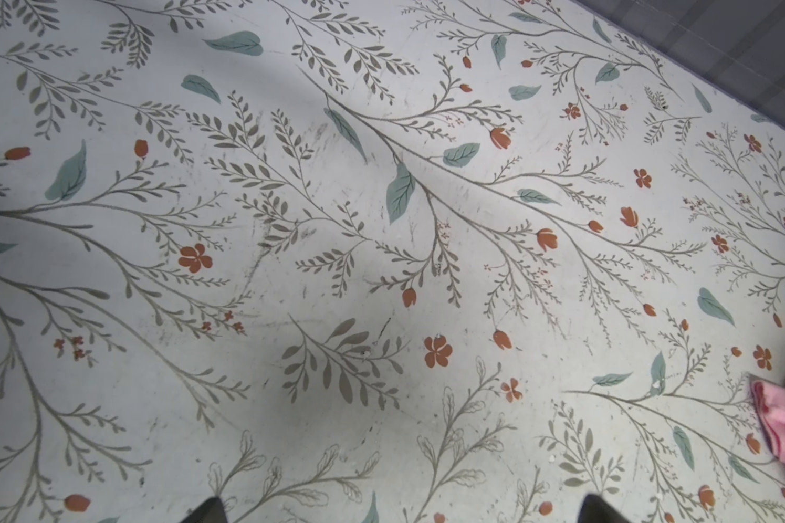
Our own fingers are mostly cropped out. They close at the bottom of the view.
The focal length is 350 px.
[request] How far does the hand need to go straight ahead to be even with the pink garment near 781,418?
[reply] 4.1 in
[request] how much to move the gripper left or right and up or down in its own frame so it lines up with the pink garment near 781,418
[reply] right: 9.4 in, down: 2.5 in
